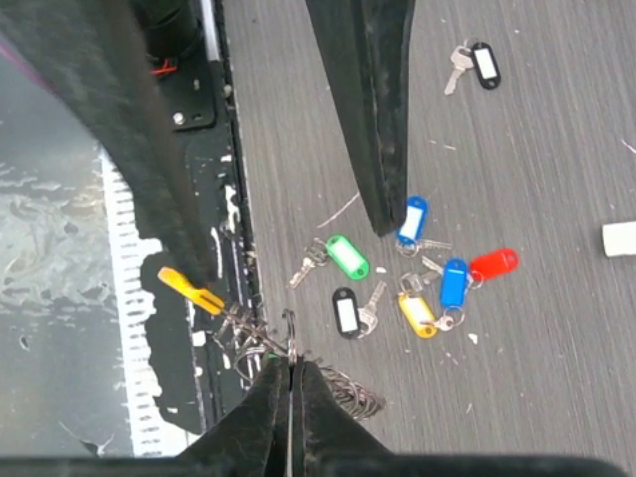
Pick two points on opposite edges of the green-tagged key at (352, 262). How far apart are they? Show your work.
True size ~ 5.0 cm
Edge pixels: (329, 238), (366, 277)
Size in the image = sqrt((366 - 329)**2 + (277 - 238)**2) = 54 px
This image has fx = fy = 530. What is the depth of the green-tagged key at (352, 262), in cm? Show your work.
Distance = focal length * true size / size in the image = 530 * 5.0 / 54 = 49.1 cm
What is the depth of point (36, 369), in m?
0.495
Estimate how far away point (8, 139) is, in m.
0.517
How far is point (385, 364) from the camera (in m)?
0.487
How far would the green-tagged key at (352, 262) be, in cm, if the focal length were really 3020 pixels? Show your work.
Distance = focal length * true size / size in the image = 3020 * 5.0 / 54 = 279.6 cm
